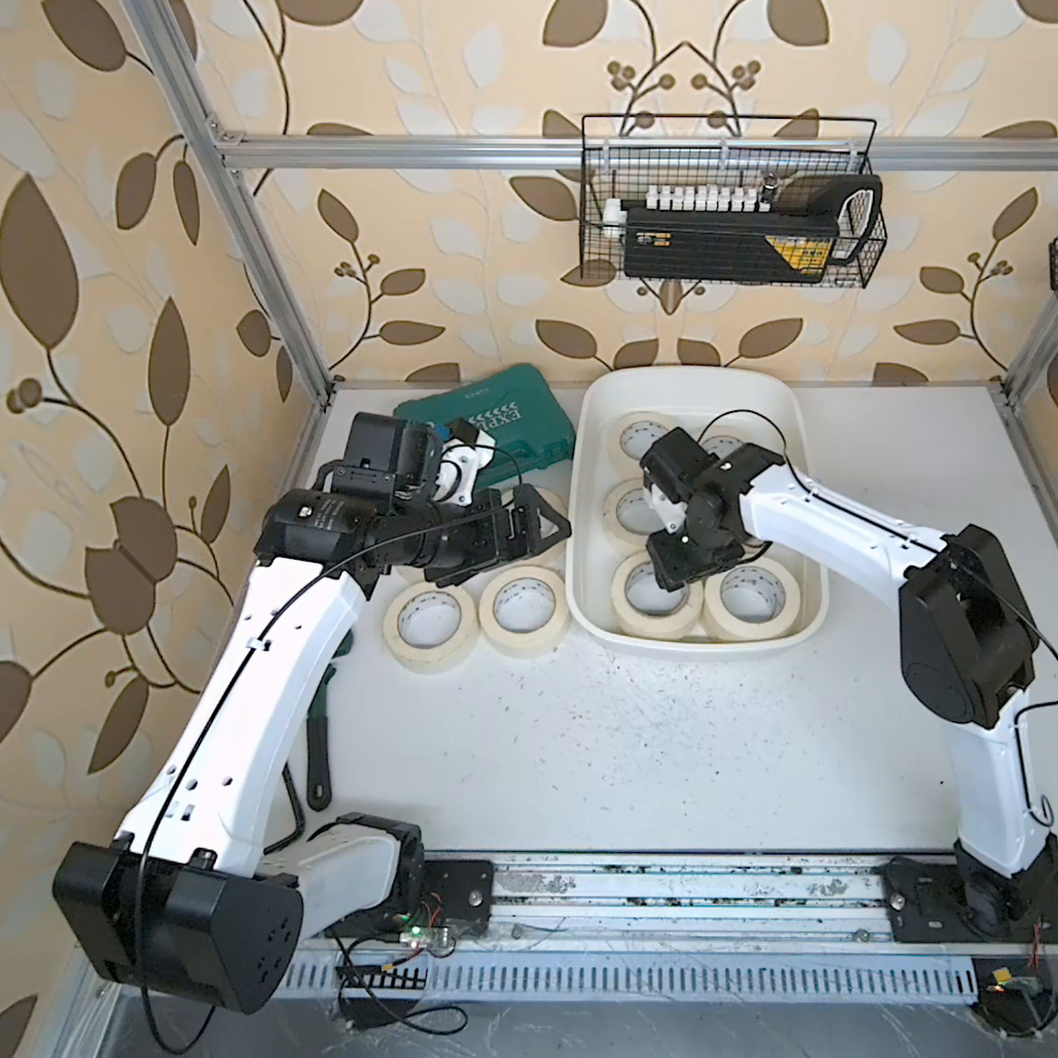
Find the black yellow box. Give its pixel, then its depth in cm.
(815, 227), 84.9 cm
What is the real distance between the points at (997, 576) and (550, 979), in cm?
57.6
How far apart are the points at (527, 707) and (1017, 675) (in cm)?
55.1
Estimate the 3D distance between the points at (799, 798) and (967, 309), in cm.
78.4
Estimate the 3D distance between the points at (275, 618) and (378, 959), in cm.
49.7
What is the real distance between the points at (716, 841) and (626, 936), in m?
0.132
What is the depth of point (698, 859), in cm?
78.2
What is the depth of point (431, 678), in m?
0.910
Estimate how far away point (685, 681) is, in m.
0.912
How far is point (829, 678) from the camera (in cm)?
91.2
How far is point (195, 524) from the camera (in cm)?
93.2
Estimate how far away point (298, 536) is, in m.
0.499
